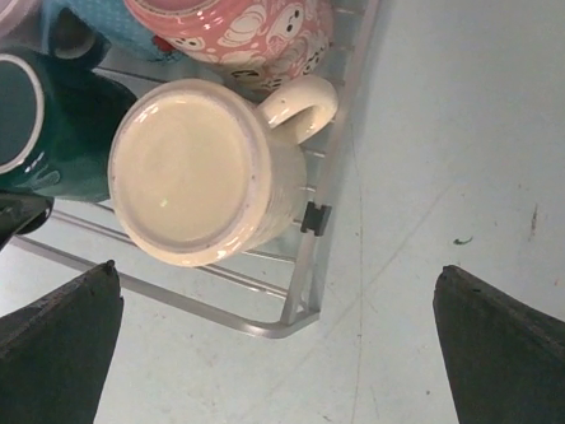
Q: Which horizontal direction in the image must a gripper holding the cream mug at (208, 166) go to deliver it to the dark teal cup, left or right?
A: left
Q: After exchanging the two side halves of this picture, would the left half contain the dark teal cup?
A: no
